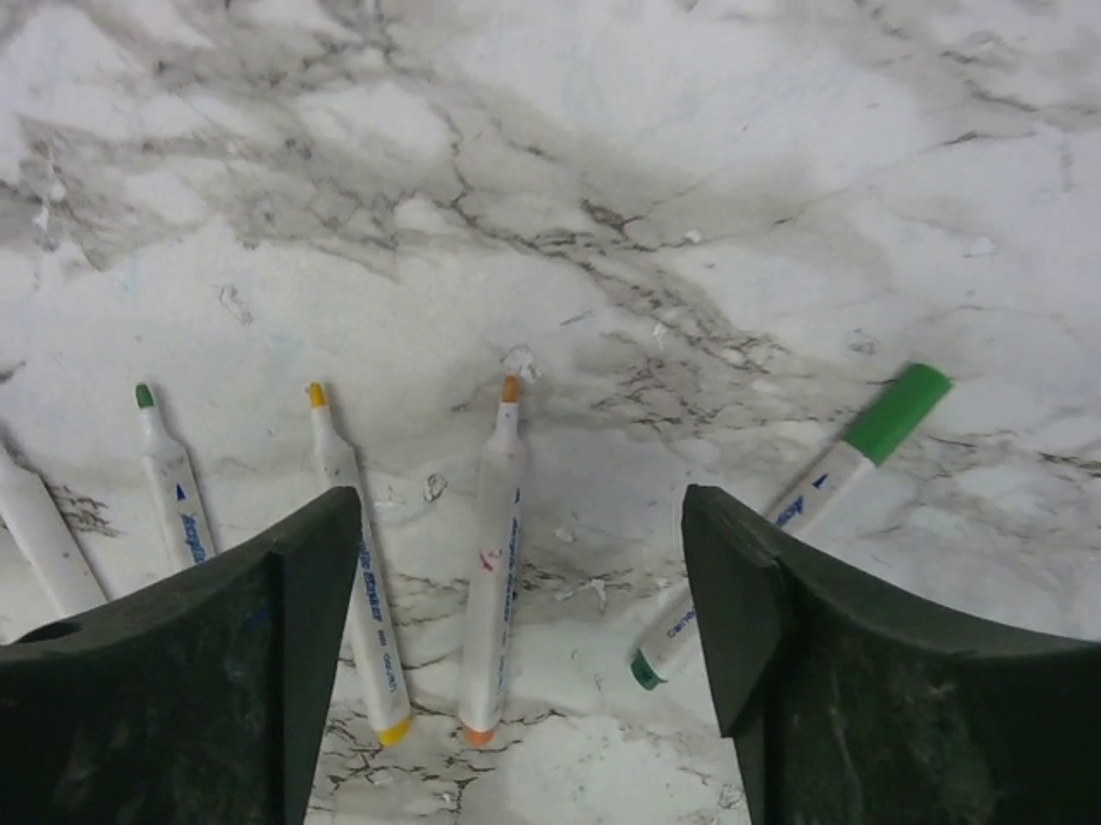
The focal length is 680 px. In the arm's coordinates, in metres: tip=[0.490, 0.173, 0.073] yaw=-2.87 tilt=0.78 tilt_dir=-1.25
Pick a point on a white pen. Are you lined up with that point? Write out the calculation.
White pen: pixel (184, 531)
Going straight down, the gripper lands at: (537, 459)
Gap right in the image ≈ -0.104 m
Gap up in the image ≈ -0.021 m
Image right, in the arm's axes = (cos(yaw), sin(yaw)) = (cos(-2.87), sin(-2.87)) = (-0.963, -0.268)
Image up, in the arm's axes = (-sin(yaw), cos(yaw)) = (0.268, -0.963)
Move = gap right × image right + gap up × image up = -0.104 × (-0.963, -0.268) + (-0.021) × (0.268, -0.963) = (0.095, 0.048) m
New position = tip + move = (0.490, 0.173) + (0.095, 0.048) = (0.585, 0.221) m
Distance to move = √(0.095² + 0.048²) = 0.106 m
Lined up (within 0.02 m)? 0.106 ≥ 0.02, so no
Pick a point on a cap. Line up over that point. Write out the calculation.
Cap: pixel (897, 413)
Going straight down, the gripper lands at: (537, 459)
Gap right in the image ≈ 0.101 m
Gap up in the image ≈ 0.015 m
Image right, in the arm's axes = (cos(yaw), sin(yaw)) = (cos(-2.87), sin(-2.87)) = (-0.963, -0.268)
Image up, in the arm's axes = (-sin(yaw), cos(yaw)) = (0.268, -0.963)
Move = gap right × image right + gap up × image up = 0.101 × (-0.963, -0.268) + 0.015 × (0.268, -0.963) = (-0.093, -0.042) m
New position = tip + move = (0.490, 0.173) + (-0.093, -0.042) = (0.397, 0.131) m
Distance to move = √((-0.093)² + (-0.042)²) = 0.102 m
Lined up before the move (within 0.02 m)? 0.102 ≥ 0.02, so no
